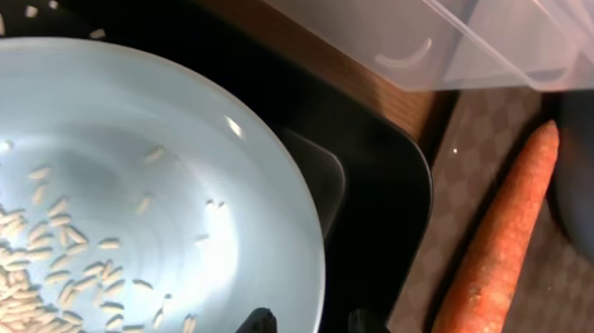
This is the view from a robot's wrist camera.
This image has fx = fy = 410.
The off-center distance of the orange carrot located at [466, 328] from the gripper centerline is 2.8 inches to the right.
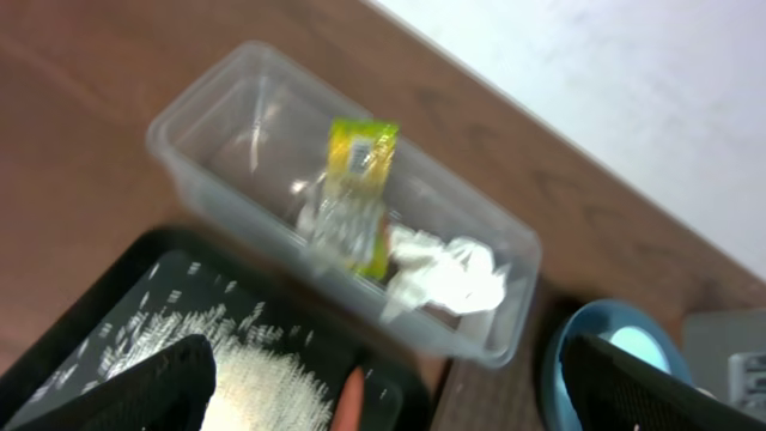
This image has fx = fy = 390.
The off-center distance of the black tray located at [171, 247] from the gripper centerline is 7.0 inches to the left.
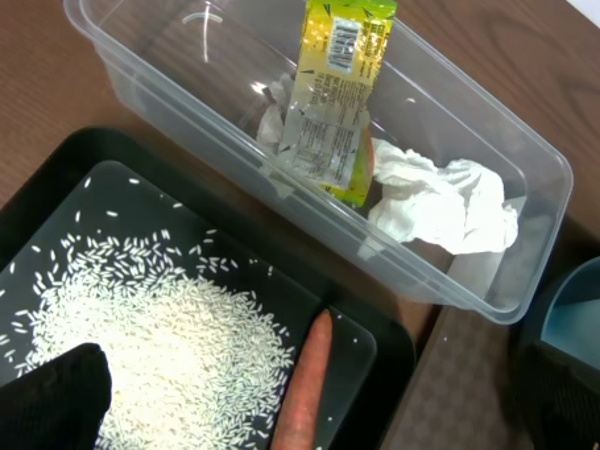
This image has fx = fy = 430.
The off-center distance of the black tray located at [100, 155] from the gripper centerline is 5.5 inches to the left.
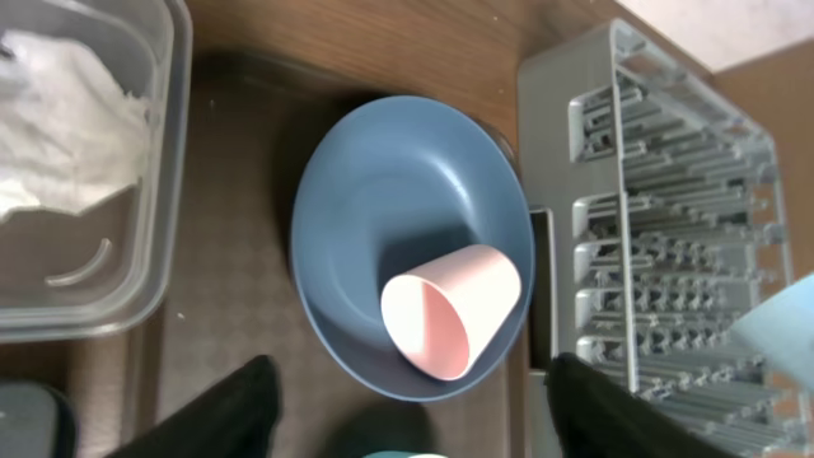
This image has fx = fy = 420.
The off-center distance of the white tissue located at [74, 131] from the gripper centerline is 5.1 inches to the left.
